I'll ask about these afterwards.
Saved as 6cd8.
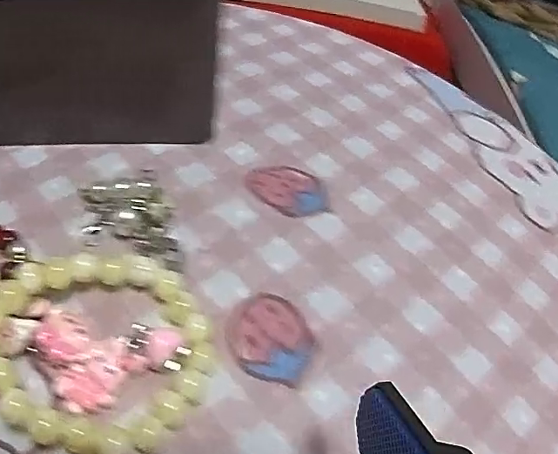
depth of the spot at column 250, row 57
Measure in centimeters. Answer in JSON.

{"answer_cm": 28.1}

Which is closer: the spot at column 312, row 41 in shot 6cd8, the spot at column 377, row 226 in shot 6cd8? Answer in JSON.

{"answer": "spot at column 377, row 226 in shot 6cd8"}

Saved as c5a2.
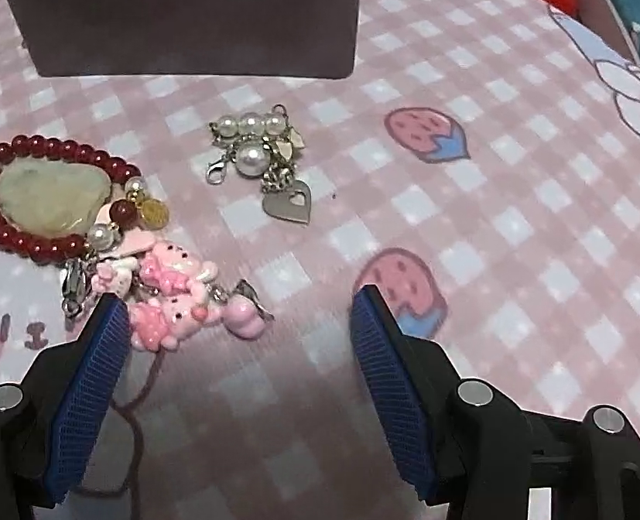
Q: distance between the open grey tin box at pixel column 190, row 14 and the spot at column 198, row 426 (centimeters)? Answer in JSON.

{"answer_cm": 14.0}

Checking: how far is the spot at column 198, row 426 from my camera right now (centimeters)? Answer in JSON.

{"answer_cm": 11.5}

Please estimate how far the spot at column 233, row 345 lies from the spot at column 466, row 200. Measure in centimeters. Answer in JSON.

{"answer_cm": 8.8}

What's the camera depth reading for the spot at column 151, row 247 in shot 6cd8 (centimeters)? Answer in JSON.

{"answer_cm": 18.1}

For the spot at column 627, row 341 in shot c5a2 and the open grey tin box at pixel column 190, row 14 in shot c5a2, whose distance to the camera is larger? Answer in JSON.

{"answer": "open grey tin box at pixel column 190, row 14 in shot c5a2"}

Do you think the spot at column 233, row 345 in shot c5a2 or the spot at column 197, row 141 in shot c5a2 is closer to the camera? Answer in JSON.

{"answer": "spot at column 233, row 345 in shot c5a2"}

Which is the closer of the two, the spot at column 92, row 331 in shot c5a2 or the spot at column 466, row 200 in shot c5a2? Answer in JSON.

{"answer": "spot at column 92, row 331 in shot c5a2"}

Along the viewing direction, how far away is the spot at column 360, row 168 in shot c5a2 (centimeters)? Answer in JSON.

{"answer_cm": 16.0}

